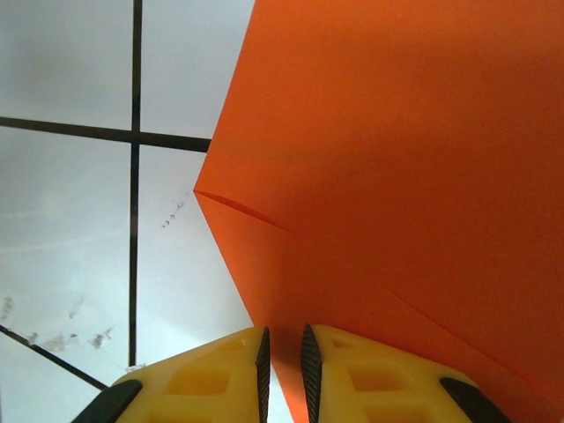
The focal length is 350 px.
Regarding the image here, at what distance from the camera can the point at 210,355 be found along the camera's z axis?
0.240ft

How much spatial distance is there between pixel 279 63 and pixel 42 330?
154 millimetres

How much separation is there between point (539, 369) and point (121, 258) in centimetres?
12.2

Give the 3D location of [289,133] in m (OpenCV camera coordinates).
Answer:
(0.002, -0.020, 0.086)

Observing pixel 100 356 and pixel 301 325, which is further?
pixel 100 356

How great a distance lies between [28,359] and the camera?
16.3 cm

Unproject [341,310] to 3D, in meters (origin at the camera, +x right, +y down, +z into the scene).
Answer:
(0.015, 0.024, 0.086)

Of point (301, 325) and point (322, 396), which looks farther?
point (301, 325)

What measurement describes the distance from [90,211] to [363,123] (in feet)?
0.339

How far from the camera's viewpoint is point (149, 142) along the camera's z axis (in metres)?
0.109

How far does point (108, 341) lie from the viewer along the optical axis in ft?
0.437

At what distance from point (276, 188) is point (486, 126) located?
48mm

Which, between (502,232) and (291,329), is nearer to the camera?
(502,232)

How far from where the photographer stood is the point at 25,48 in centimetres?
13.1

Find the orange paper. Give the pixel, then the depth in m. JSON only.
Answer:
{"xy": [397, 159], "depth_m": 0.075}

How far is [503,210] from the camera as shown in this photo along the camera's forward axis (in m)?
0.067

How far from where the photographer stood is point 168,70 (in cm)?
10.2

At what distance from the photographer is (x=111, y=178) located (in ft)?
0.393
